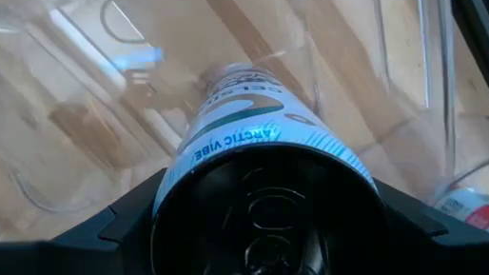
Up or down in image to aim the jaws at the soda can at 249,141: Up
